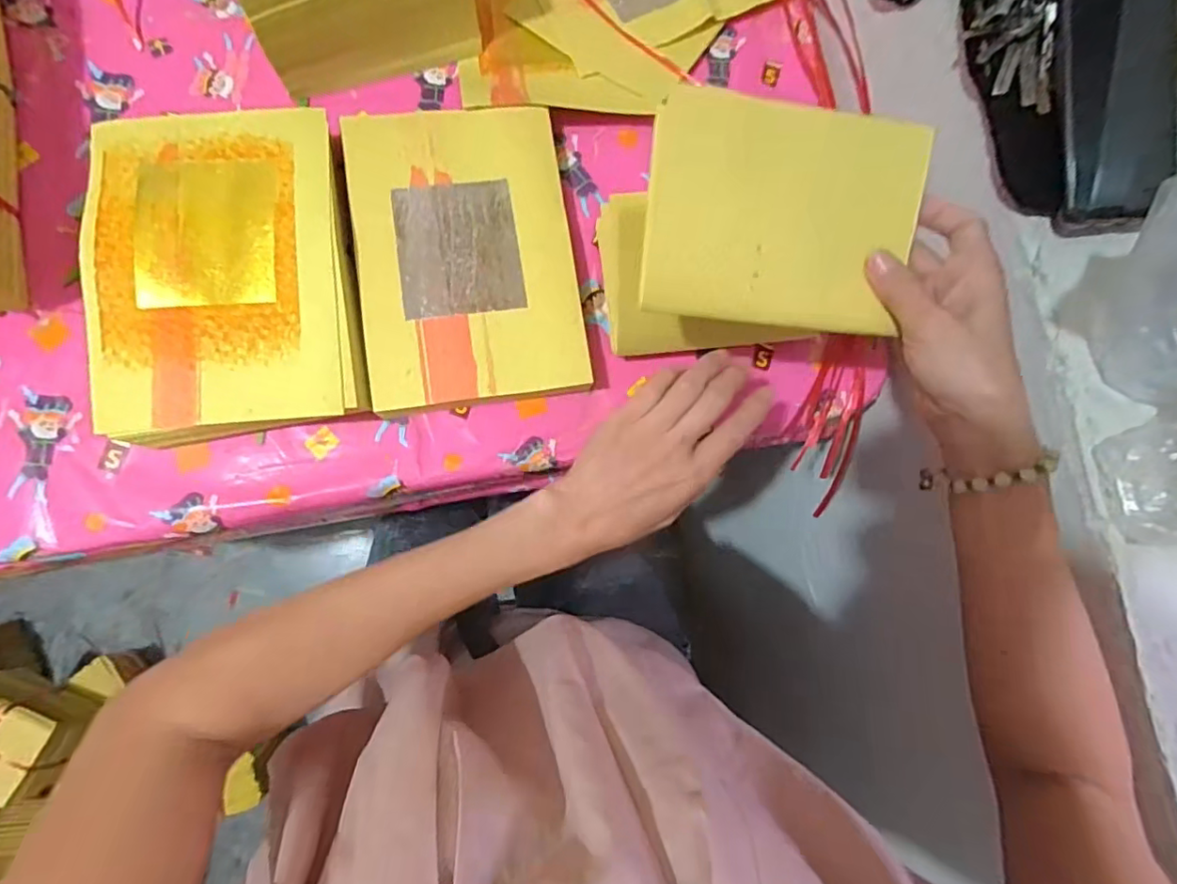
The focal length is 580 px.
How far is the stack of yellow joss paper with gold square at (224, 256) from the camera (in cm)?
41.7
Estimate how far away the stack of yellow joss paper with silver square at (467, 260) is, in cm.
44.8
